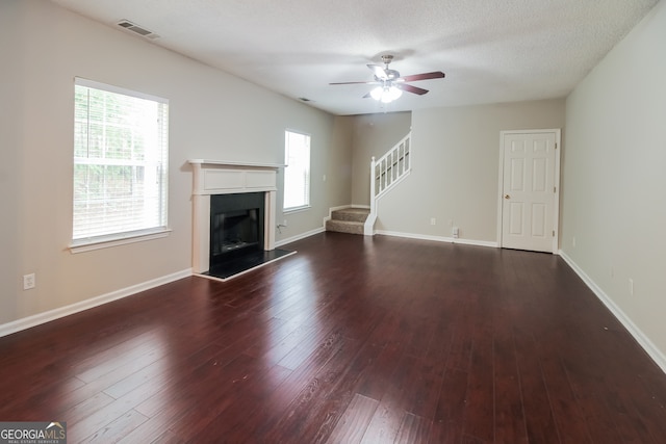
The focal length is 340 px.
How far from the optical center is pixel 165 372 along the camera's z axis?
2.16 metres

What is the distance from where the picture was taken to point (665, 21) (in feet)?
8.13

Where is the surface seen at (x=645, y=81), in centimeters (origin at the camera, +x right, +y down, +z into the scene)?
(255, -114, 279)

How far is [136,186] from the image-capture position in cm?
363

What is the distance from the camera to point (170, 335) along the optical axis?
8.79 ft

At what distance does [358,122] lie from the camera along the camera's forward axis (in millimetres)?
8570

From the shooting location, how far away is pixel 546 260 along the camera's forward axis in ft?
17.5

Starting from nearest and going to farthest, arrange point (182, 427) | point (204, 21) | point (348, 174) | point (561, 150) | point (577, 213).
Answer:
point (182, 427) < point (204, 21) < point (577, 213) < point (561, 150) < point (348, 174)

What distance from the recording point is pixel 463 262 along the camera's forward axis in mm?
5160

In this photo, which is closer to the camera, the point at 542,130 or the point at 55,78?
the point at 55,78

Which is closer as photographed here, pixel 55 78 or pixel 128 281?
pixel 55 78

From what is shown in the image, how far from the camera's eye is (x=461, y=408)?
1.87 metres

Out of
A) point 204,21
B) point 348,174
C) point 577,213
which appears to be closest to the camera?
point 204,21

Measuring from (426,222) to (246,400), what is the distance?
5.58 meters

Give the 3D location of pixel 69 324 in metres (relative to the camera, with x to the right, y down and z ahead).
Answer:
(-2.17, 0.85, 2.83)

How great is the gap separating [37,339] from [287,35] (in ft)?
10.9

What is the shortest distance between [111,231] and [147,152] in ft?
3.00

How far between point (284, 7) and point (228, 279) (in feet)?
9.41

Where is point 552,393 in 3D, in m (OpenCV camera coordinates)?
(1.28, 1.00, 2.01)

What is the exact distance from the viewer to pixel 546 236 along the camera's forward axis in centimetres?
588

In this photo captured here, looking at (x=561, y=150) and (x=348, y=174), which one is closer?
(x=561, y=150)

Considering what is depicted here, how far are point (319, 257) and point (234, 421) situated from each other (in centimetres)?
358

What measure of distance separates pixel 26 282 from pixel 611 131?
18.3ft
